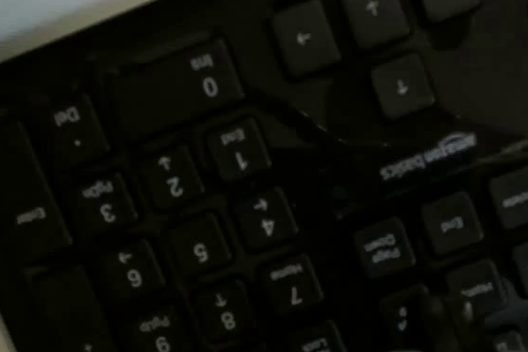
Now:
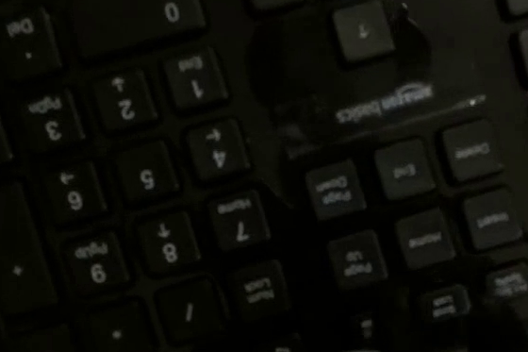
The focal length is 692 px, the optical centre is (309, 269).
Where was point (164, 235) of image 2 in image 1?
[221, 304]
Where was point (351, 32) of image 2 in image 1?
[389, 89]
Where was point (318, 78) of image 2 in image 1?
[359, 138]
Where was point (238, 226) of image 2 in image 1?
[291, 290]
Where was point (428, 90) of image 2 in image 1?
[471, 139]
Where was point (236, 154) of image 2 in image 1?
[284, 220]
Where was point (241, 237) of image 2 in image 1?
[296, 301]
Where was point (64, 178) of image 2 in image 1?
[122, 258]
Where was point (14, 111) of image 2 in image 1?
[70, 198]
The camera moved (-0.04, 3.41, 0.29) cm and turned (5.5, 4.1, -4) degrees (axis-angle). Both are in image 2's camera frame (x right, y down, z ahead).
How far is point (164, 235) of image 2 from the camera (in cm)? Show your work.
Match in image 1: (221, 304)
Lens distortion: small
Corrected for the turn = (221, 304) rotated by (-5.5, -4.1, 4) degrees = (164, 364)
Disparity in y = 364 − 235 = 129 px
Pixels from centre = 364 − 269 = 95 px
Depth = (focal length × move down − pixels from centre × move ahead) ÷ disparity = (692 × 3.41 − 95 × 0.29) ÷ 129 = (2359.72 − 27.55) ÷ 129 = 2332.17 ÷ 129 = 18.1 cm
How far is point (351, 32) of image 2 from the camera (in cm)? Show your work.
Match in image 1: (389, 89)
Lens distortion: small
Corrected for the turn = (389, 89) rotated by (-5.5, -4.1, 4) degrees = (348, 163)
Disparity in y = 163 − 32 = 131 px
Pixels from centre = 163 − 269 = -106 px
Depth = (focal length × move down − pixels from centre × move ahead) ÷ disparity = (692 × 3.41 − (-106) × 0.29) ÷ 131 = (2359.72 − (-30.74)) ÷ 131 = 2390.46 ÷ 131 = 18.2 cm
